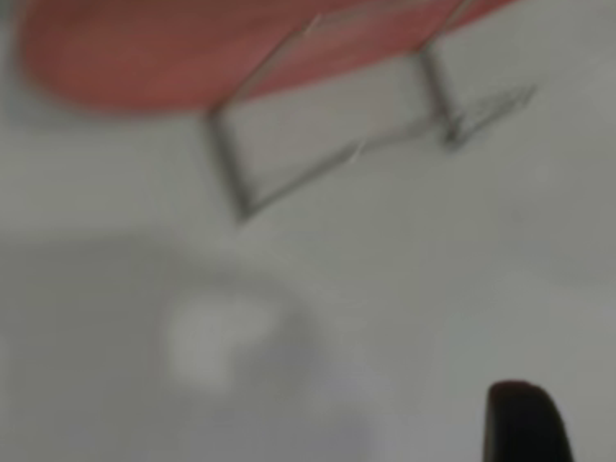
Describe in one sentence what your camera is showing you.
A blurry view of a pale grey surface with a thin metal wire frame next to a reddish object with a rounded end at the top, and a dark gripper fingertip at the bottom right.
Compute the depth of the rack at <341, 100> in camera coordinates. Answer in a sentence.
The camera is 38.1 centimeters from the rack at <341, 100>.
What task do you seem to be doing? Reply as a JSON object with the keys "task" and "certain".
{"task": "possibly moving the gripper near a wire frame and a reddish object", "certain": false}
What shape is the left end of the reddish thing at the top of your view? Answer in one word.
Rounded
